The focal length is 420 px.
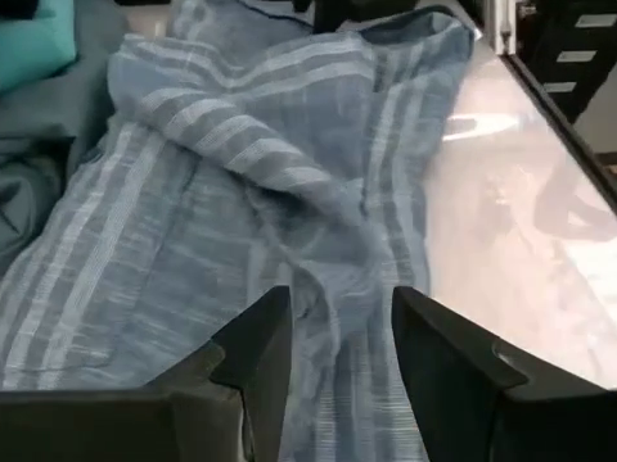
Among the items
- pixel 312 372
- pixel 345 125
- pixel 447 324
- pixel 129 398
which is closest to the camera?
pixel 129 398

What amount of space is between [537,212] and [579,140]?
8.9cm

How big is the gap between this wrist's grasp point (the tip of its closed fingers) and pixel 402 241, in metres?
0.12

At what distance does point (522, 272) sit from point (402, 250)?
79mm

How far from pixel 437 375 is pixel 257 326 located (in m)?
0.04

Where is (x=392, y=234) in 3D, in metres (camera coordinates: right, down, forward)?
(0.045, 0.002, 0.225)

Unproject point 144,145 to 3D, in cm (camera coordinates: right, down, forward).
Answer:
(-9.2, -4.8, 23.1)

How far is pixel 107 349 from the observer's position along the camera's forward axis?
18.0 cm

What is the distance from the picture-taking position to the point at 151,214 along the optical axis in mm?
215

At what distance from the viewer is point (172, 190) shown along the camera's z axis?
0.745 feet

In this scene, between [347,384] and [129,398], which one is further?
[347,384]

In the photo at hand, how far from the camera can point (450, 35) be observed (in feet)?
0.99

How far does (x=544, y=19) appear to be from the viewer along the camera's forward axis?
0.47 metres

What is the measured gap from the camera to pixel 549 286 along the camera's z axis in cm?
23.6

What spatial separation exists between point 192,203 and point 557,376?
0.20m

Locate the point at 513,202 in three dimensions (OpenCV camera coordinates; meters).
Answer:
(0.136, -0.019, 0.277)

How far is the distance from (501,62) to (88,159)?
0.35 metres

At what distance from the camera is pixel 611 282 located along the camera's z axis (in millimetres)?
238

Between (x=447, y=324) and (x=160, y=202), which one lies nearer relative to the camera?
(x=447, y=324)

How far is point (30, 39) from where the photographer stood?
0.734ft

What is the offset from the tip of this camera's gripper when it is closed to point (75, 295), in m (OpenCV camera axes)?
(-0.114, 0.009, 0.076)

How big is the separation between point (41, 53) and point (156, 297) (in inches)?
6.12

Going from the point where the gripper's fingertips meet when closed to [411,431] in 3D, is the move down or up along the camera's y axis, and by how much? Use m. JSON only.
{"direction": "down", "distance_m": 0.061}

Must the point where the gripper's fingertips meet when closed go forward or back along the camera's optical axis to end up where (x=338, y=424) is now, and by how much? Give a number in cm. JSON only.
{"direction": "forward", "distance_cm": 5.9}

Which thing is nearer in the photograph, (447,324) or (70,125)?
(447,324)

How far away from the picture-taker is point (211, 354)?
0.07 metres

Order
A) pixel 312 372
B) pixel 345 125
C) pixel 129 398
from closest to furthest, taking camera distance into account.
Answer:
pixel 129 398
pixel 312 372
pixel 345 125
